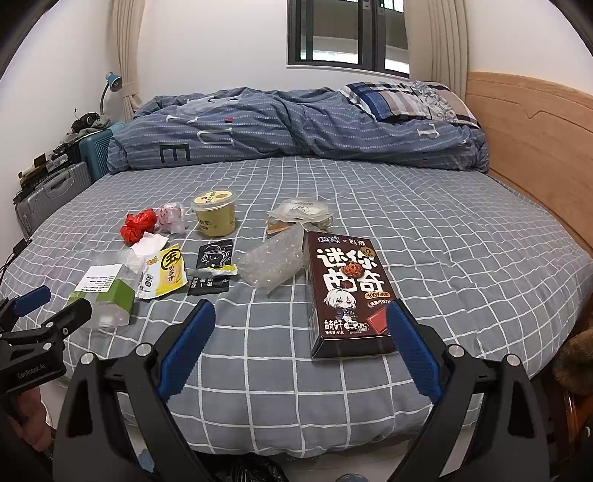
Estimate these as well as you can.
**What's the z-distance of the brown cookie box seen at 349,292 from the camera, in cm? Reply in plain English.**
I'd say 21.2 centimetres.

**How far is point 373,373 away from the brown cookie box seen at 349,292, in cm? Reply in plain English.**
Roughly 8.7 centimetres in a straight line.

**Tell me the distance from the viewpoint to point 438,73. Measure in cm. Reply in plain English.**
92.8 centimetres.

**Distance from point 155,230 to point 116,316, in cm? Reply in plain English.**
Looks like 23.2 centimetres.

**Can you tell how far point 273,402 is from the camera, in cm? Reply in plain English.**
Roughly 17.3 centimetres.

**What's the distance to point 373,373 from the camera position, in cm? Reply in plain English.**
The depth is 18.9 centimetres.

